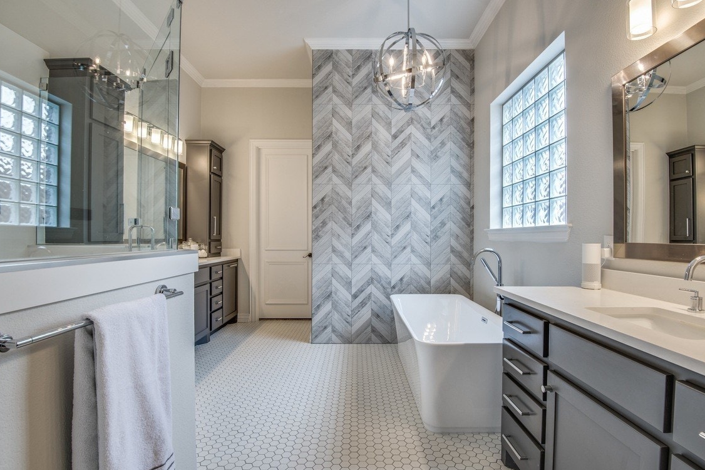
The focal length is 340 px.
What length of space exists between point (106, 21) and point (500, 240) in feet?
9.25

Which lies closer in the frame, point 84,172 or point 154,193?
point 84,172

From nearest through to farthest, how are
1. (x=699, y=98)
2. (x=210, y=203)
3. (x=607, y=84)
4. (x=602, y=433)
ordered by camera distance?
(x=602, y=433) → (x=699, y=98) → (x=607, y=84) → (x=210, y=203)

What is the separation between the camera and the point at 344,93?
140 inches

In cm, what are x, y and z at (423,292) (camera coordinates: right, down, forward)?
(75, 61, 355)

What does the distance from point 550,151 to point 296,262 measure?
3.20 m

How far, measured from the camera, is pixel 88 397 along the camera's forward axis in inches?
29.5

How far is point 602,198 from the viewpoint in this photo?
170 cm

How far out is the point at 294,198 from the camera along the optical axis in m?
4.52

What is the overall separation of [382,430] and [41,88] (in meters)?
2.12

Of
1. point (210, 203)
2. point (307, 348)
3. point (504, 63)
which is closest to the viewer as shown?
point (504, 63)

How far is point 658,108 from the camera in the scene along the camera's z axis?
1372 millimetres

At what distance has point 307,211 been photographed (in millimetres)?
4522

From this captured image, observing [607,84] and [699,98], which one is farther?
[607,84]

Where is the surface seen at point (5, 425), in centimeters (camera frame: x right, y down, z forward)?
(-65, 36, 63)

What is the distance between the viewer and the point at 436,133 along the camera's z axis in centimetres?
354

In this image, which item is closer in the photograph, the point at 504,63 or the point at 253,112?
the point at 504,63

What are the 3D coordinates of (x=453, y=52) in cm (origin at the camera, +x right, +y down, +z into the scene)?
(106, -190, 356)

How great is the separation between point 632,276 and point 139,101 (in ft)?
7.21

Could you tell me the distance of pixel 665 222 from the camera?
1328 mm

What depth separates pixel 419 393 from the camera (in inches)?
81.5

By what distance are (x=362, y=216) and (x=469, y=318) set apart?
145cm

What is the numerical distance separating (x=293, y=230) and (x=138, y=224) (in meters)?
3.27
